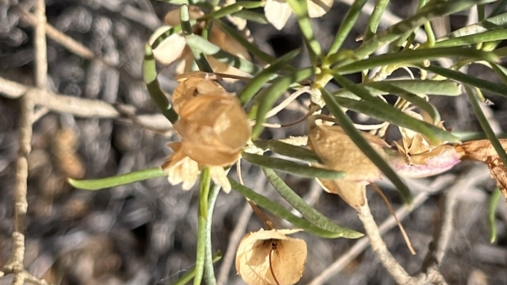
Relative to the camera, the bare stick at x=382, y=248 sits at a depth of 14.3 centimetres.
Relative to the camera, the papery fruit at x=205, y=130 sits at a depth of 11.3 centimetres.
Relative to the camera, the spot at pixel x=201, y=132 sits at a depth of 11.3 centimetres.
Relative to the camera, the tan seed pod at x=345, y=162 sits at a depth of 11.6 centimetres.
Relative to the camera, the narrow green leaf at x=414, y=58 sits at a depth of 11.9 centimetres.
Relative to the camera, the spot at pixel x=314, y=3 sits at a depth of 14.7 centimetres.
